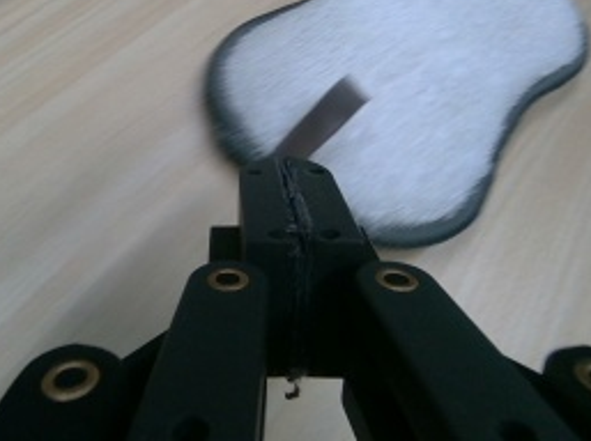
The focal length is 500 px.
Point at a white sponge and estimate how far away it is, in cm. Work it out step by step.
Location: (444, 24)
Opposite edges: (301, 2), (499, 144)
Apparent size = sqrt((499 - 301)^2 + (144 - 2)^2) = 244 px
Physical size: about 8.9 cm
Depth = focal length * physical size / apparent size = 500 * 8.9 / 244 = 18.2 cm
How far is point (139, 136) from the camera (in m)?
0.159
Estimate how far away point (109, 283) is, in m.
0.135
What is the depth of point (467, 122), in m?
0.173
